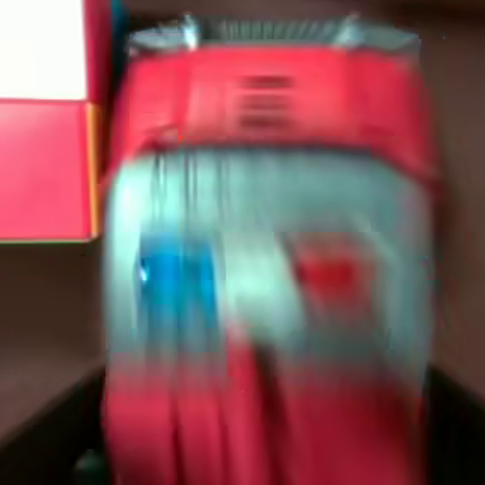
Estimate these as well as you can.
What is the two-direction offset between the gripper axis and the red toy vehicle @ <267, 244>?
0mm to the left / 38mm up

